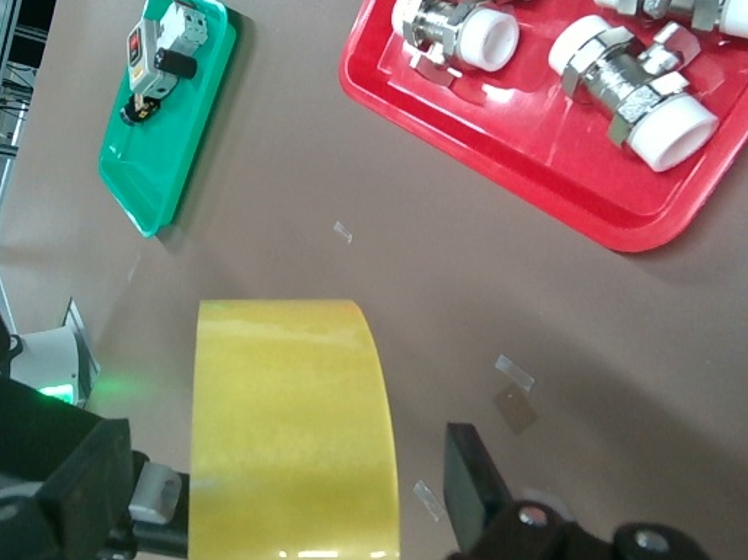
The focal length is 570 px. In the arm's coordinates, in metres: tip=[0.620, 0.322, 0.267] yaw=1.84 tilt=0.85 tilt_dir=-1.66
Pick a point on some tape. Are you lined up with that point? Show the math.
Tape: pixel (291, 421)
Going straight down, the gripper lands at: (294, 438)
Gap right in the picture ≈ 0.008 m
Gap up in the picture ≈ 0.008 m
Picture right, in the arm's axes = (cos(yaw), sin(yaw)) = (cos(1.84), sin(1.84)) = (-0.266, 0.964)
Picture up, in the arm's axes = (-sin(yaw), cos(yaw)) = (-0.964, -0.266)
Move = gap right · picture right + gap up · picture up = 0.008 · (-0.266, 0.964) + 0.008 · (-0.964, -0.266) = (-0.010, 0.006) m
New position = tip + move = (0.620, 0.322) + (-0.010, 0.006) = (0.610, 0.328) m
Distance to move = √((-0.010)² + 0.006²) = 0.012 m
Lined up (within 0.02 m)? 0.012 < 0.02, so yes
